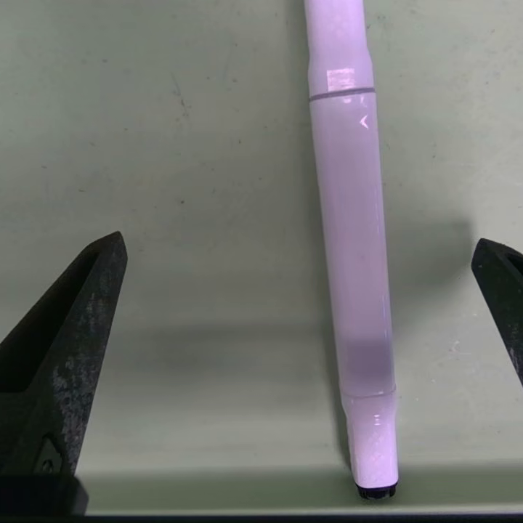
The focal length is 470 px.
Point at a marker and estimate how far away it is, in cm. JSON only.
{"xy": [341, 82], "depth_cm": 11.0}
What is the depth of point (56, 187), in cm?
13.3
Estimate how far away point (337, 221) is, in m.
0.120
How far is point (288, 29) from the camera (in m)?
0.121
